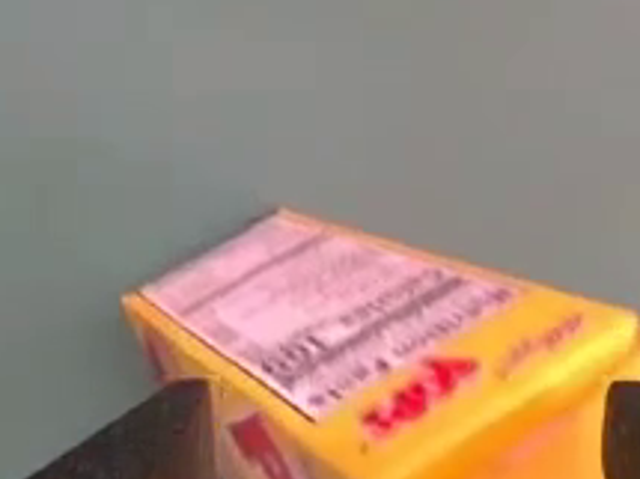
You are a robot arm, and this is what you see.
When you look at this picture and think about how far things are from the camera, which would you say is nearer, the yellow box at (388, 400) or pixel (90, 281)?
Looks like the yellow box at (388, 400).
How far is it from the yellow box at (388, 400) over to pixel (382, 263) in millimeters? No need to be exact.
About 48 millimetres apart.
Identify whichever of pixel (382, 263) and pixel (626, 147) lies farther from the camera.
I think pixel (626, 147).
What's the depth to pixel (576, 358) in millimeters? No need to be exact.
119 millimetres.
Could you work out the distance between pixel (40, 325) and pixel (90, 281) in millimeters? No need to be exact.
roughly 14 millimetres
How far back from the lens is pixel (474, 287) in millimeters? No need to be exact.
About 146 millimetres from the camera.
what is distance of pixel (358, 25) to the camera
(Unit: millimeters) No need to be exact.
Estimated at 226 millimetres.
